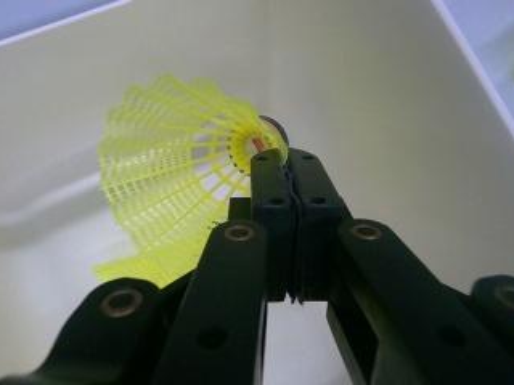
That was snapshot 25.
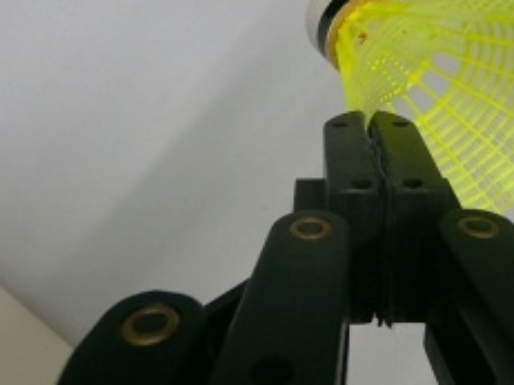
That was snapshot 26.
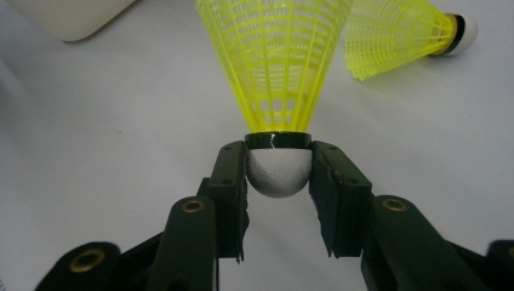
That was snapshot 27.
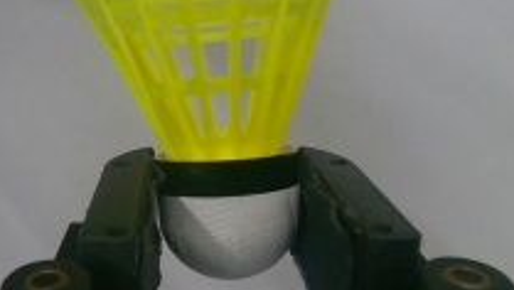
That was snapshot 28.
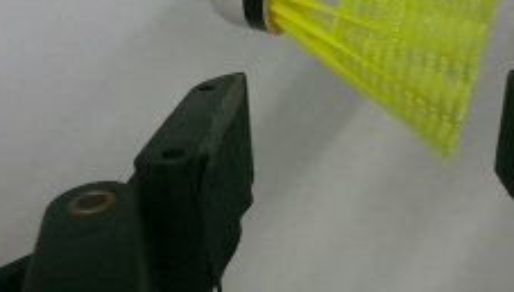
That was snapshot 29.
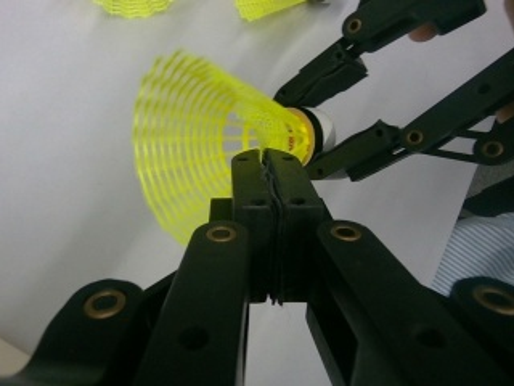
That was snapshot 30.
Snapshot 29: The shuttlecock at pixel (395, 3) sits 111 mm from the camera.
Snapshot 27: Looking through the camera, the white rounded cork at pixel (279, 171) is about 81 mm away.
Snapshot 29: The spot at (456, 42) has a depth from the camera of 102 mm.
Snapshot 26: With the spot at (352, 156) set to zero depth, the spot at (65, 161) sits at 134 mm.
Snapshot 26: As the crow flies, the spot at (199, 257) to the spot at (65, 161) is 73 mm.
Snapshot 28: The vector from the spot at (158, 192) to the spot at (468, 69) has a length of 155 mm.
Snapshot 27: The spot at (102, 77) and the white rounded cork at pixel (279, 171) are 221 mm apart.
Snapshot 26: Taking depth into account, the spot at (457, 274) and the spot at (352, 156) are 37 mm apart.
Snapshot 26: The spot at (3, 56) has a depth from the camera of 235 mm.
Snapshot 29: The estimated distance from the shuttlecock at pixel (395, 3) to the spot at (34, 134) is 161 mm.
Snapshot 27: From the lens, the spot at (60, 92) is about 232 mm away.
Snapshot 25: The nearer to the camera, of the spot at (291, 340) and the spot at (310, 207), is the spot at (310, 207).
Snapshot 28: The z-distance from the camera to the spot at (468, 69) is 202 mm.
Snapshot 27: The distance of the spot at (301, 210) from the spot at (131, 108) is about 156 mm.
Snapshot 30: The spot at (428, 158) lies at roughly 274 mm from the camera.
